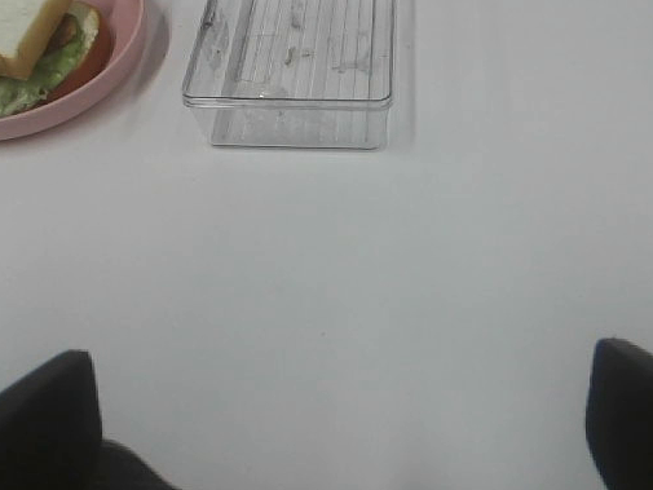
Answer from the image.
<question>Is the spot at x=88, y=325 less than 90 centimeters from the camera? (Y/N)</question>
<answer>Y</answer>
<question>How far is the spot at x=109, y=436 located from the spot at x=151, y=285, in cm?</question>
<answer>approx. 8.7 centimeters</answer>
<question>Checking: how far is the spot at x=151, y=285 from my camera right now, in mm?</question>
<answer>approx. 382 millimeters</answer>
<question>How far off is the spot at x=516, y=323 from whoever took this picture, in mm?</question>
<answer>approx. 352 millimeters</answer>
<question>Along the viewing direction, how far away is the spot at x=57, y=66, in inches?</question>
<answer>approx. 17.7 inches</answer>
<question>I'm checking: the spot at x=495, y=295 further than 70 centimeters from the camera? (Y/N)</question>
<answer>N</answer>
